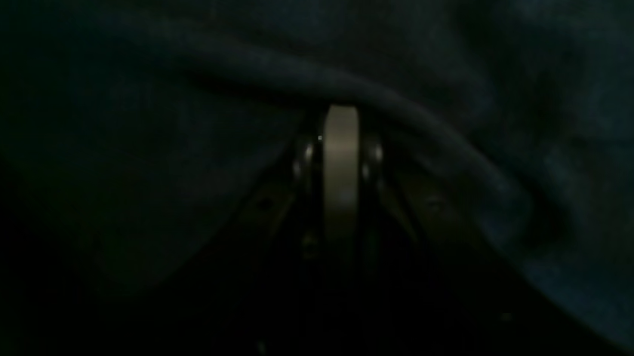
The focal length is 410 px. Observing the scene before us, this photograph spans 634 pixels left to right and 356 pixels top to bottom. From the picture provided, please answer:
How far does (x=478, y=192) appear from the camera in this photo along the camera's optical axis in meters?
0.103

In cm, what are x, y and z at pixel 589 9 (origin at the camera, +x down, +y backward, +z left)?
(-4.3, -10.0, -6.9)

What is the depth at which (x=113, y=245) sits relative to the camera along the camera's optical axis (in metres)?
0.116

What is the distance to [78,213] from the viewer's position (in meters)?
0.115

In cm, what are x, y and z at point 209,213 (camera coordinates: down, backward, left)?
(0.9, -11.1, 2.8)

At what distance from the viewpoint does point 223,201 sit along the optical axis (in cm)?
11.0

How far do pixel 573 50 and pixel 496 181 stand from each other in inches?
1.55

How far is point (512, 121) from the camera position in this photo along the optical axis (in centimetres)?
10.5

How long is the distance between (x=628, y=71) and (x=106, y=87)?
137 millimetres

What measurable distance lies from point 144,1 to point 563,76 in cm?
11.0

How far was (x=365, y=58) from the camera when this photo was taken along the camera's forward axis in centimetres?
10.7

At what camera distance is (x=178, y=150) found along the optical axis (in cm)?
11.0

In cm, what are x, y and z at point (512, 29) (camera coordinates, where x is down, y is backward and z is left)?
(-3.8, -10.3, -5.1)

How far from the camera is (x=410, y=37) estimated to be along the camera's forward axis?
0.105 metres

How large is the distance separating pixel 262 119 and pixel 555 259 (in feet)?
0.278

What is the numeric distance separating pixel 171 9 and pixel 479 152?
0.087 metres

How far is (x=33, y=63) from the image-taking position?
0.370 ft

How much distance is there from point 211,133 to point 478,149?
0.069 metres
